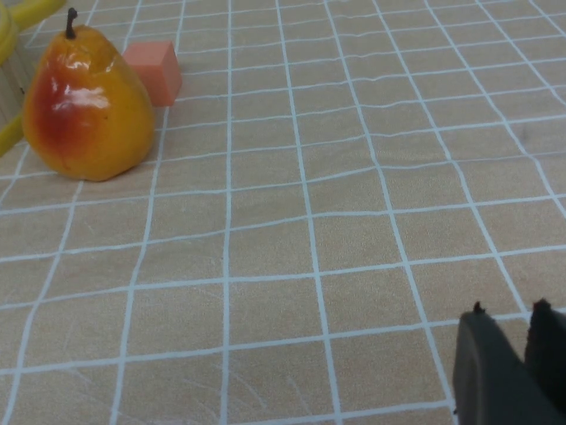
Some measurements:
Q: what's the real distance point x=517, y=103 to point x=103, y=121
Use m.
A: Best guess: 0.289m.
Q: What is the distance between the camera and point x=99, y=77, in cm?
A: It's roughly 31.7cm from the lens.
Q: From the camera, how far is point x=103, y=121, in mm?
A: Depth: 322mm.
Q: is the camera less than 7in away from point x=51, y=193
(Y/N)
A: N
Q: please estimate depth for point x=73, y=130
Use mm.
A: The depth is 320mm.
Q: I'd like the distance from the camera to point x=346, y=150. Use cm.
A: Its depth is about 36.3cm.
